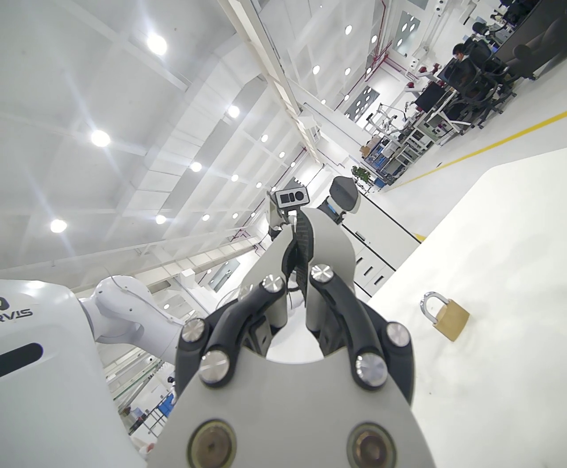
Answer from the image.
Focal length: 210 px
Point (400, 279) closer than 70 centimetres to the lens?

yes

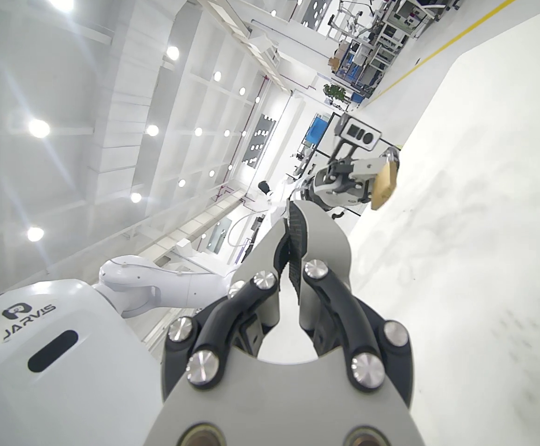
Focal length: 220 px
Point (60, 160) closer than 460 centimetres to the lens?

yes

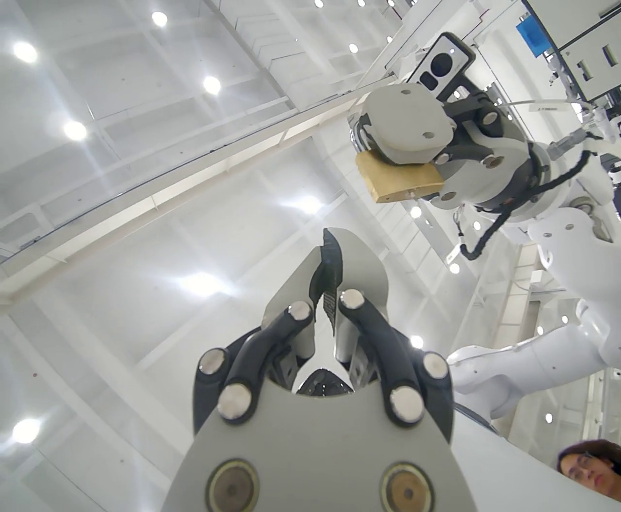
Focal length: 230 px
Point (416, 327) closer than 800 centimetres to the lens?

yes

